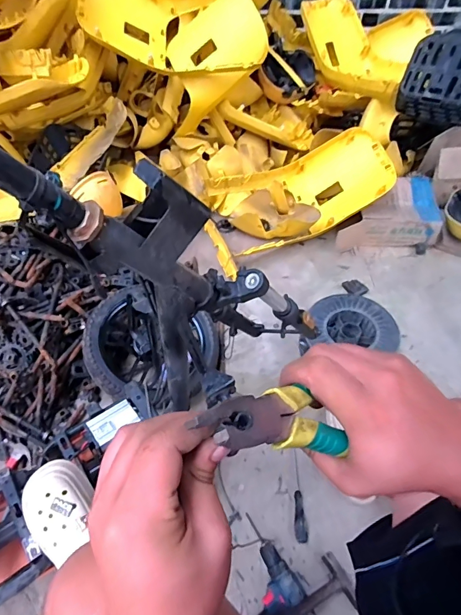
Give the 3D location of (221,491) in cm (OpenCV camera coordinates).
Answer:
(-2.6, 48.1, 100.6)

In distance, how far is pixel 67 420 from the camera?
1120 millimetres

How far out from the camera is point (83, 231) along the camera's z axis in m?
0.40

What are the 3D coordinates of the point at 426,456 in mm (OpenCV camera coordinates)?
(118, 91, 245)

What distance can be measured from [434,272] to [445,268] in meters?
0.05

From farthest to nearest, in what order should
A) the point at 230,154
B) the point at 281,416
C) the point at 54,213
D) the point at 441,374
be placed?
the point at 230,154, the point at 441,374, the point at 54,213, the point at 281,416

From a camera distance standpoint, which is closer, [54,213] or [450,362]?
[54,213]

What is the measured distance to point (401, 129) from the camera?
5.989ft

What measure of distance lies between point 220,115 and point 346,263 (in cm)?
87.8

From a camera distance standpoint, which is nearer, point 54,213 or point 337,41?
point 54,213

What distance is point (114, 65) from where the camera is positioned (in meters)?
1.86

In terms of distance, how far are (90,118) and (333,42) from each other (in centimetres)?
122.3

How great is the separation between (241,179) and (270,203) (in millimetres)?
149

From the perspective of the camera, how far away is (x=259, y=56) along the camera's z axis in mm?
1630

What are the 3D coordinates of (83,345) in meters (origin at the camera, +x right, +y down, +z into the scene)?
(-0.425, 0.112, 1.108)

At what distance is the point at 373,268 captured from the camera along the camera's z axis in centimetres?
158.3

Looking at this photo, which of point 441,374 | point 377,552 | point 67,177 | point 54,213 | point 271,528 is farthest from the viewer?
point 67,177

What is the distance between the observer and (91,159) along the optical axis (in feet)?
4.93

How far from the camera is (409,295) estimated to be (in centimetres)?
145.0

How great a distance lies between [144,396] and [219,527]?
2.244 feet

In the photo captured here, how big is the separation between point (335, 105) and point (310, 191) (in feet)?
1.66

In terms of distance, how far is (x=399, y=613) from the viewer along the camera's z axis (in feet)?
1.38

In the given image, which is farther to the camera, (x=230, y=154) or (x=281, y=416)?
(x=230, y=154)
